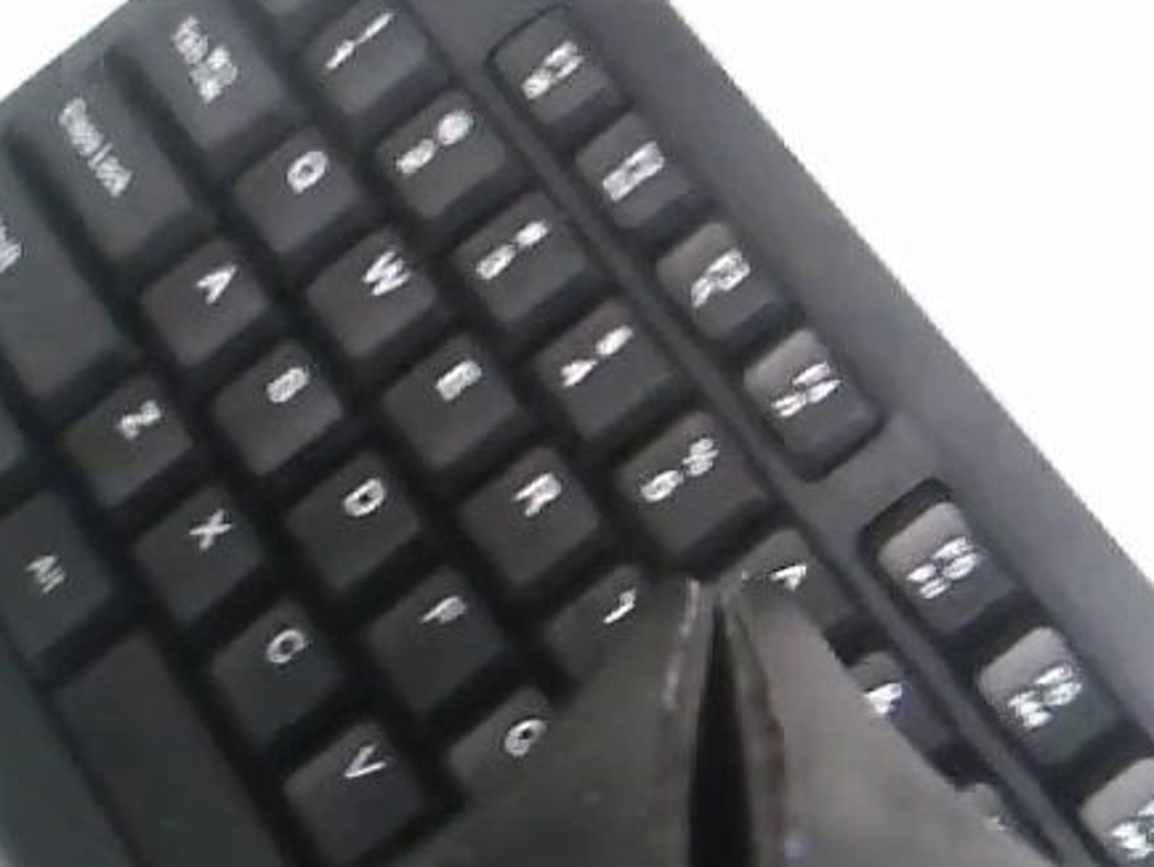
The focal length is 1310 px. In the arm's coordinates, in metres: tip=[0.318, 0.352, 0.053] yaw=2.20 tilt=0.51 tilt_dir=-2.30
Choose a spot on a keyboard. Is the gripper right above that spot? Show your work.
Keyboard: pixel (384, 307)
Spot straight below the gripper: (742, 693)
Offset right in the picture ≈ -0.050 m
Offset up in the picture ≈ 0.050 m
Picture right, in the arm's axes = (cos(yaw), sin(yaw)) = (cos(2.20), sin(2.20)) = (-0.589, 0.808)
Picture up, in the arm's axes = (-sin(yaw), cos(yaw)) = (-0.808, -0.589)
Move = offset right × picture right + offset up × picture up = -0.050 × (-0.589, 0.808) + 0.050 × (-0.808, -0.589) = (-0.011, -0.070) m
New position = tip + move = (0.318, 0.352) + (-0.011, -0.070) = (0.307, 0.282) m
Distance to move = √((-0.011)² + (-0.070)²) = 0.071 m
Lined up (within 0.02 m)? 0.071 ≥ 0.02, so no
